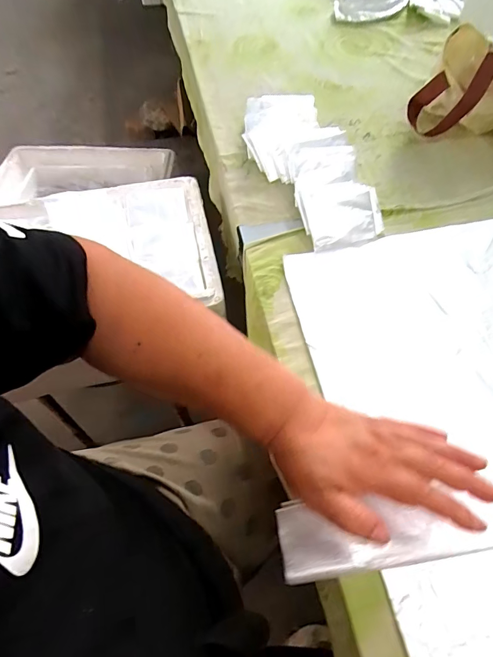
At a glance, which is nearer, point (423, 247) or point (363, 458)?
point (363, 458)

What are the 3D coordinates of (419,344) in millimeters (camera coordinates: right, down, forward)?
(188, 18, 421)

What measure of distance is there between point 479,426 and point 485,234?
26.4cm

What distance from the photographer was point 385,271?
470 mm

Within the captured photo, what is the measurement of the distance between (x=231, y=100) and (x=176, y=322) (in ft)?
1.938

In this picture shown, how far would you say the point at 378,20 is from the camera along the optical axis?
0.839 m

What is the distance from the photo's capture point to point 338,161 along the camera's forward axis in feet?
1.750

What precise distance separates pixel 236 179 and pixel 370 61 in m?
0.420

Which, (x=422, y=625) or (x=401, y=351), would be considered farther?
(x=401, y=351)

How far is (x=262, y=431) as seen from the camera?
12.36 inches

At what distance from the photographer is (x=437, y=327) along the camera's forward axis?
428 millimetres

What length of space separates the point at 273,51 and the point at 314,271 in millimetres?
622

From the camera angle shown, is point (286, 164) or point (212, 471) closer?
point (212, 471)

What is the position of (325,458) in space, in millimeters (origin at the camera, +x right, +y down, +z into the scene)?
(58, 95, 288)

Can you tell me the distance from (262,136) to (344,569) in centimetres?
54.2

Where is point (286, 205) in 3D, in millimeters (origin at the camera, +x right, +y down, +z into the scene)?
(56, -169, 542)

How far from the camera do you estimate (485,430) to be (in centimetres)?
37.4

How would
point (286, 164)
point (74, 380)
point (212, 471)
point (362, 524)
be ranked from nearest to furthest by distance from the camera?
1. point (362, 524)
2. point (212, 471)
3. point (286, 164)
4. point (74, 380)

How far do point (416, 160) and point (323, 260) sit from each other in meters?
0.255

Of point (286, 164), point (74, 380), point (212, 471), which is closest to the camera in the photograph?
point (212, 471)

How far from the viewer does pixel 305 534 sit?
32.5 cm

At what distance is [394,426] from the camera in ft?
1.074

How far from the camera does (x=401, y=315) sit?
44.1 cm
